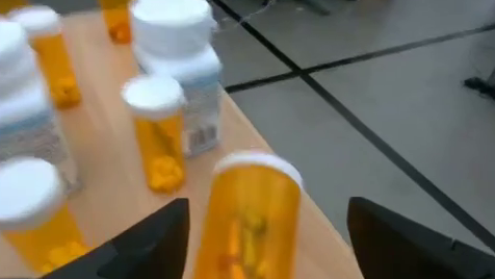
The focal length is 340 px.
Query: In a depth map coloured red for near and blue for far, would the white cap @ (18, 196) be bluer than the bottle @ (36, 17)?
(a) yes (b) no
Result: (b) no
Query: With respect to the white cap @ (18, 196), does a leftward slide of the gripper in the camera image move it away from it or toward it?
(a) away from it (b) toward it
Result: (b) toward it
